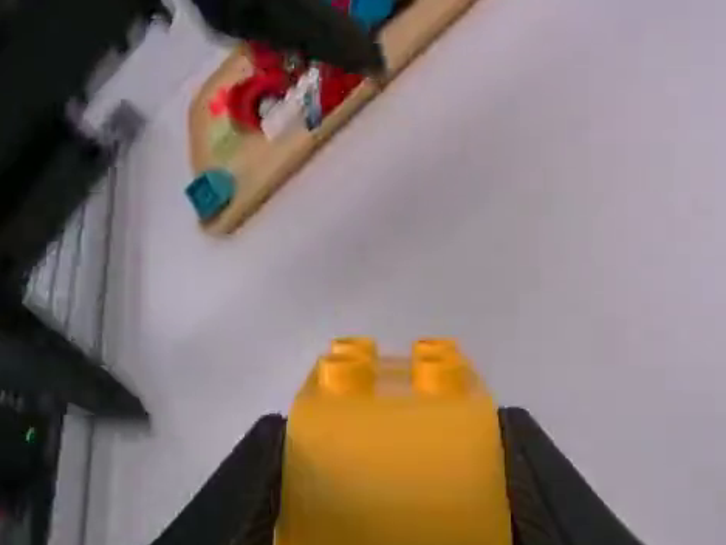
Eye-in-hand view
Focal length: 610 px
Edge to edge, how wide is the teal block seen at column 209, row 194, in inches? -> Looks like 1.7 in.
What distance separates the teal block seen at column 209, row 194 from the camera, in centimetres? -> Its depth is about 50.6 cm.
